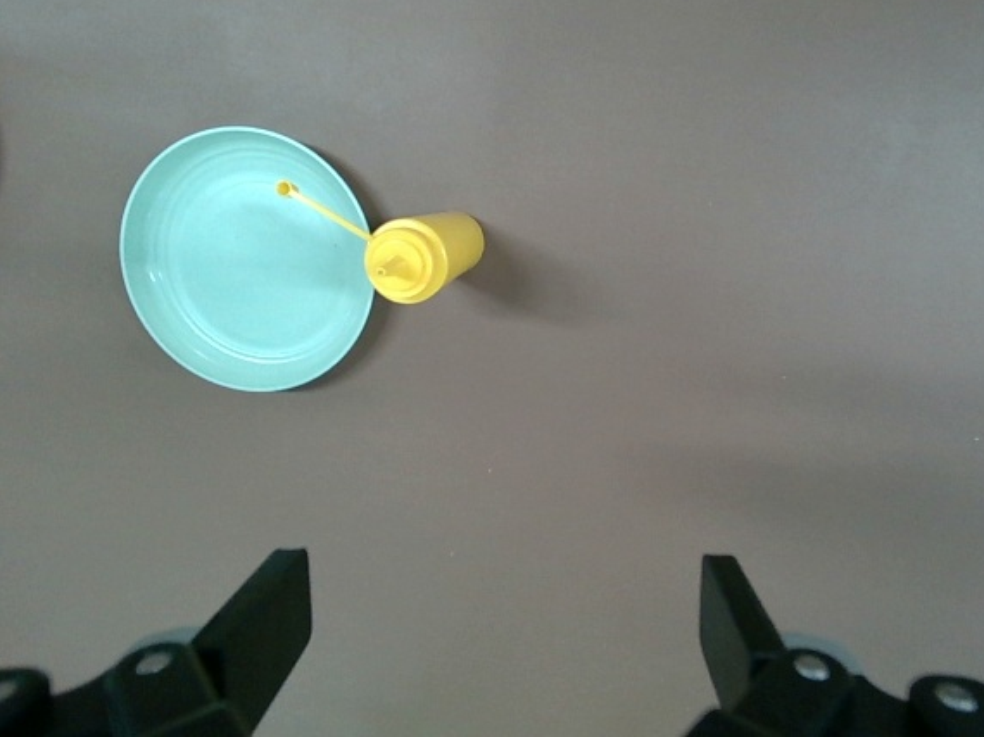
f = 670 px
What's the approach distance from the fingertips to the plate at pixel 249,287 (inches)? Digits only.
14.4
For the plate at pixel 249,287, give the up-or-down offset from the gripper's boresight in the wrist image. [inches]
up 1.9
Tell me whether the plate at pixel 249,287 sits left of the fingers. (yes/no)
yes
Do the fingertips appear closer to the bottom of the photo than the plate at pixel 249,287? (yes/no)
yes
